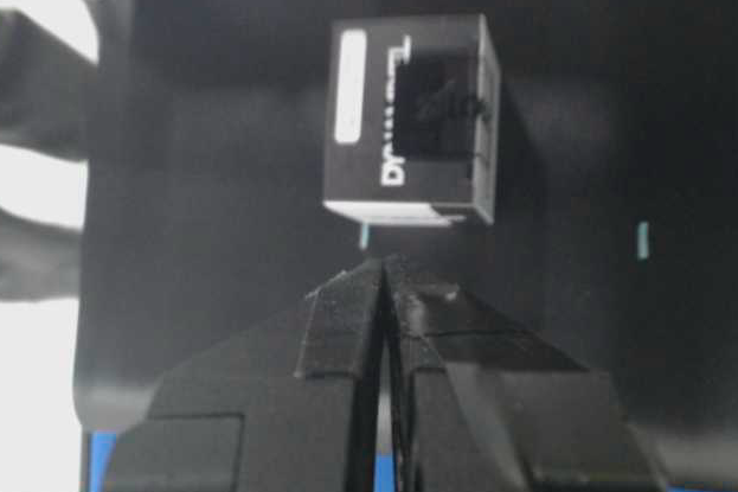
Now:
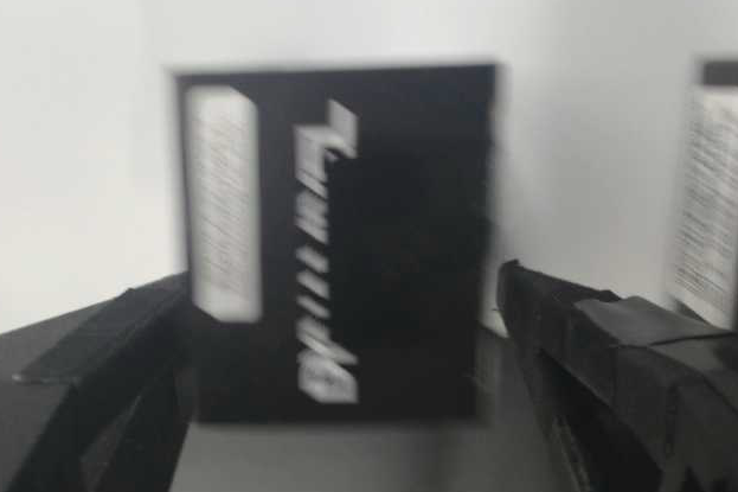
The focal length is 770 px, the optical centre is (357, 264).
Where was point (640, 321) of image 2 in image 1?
on the gripper
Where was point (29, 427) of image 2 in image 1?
on the gripper
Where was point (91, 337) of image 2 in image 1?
on the gripper
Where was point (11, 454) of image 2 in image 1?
on the gripper
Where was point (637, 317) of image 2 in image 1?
on the gripper
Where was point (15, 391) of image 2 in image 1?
on the gripper
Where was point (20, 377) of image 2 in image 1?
on the gripper
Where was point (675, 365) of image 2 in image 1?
on the gripper
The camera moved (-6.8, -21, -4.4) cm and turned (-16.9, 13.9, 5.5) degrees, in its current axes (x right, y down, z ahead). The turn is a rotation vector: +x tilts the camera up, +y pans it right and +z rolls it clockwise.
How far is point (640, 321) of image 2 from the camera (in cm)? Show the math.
Same point in image 1: it moves with the camera, so can't triangulate
Depth ≈ 11.1 cm
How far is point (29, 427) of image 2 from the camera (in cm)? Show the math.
Same point in image 1: it moves with the camera, so can't triangulate
Depth ≈ 8.0 cm
